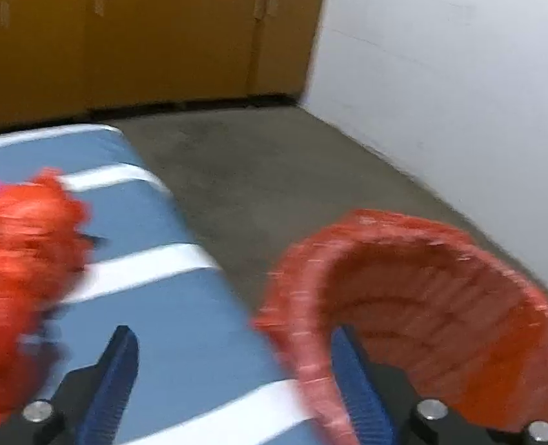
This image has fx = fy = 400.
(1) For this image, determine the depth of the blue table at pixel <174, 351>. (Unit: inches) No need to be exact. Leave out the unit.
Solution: 8
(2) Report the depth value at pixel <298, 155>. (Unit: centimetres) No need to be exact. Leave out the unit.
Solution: 166
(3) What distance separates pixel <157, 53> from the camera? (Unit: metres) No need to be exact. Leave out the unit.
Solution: 1.55
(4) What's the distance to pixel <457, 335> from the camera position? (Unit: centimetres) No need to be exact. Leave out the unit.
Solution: 39
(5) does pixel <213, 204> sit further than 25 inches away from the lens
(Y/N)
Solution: Y.
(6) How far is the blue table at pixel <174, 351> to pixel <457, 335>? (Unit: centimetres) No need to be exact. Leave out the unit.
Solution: 31
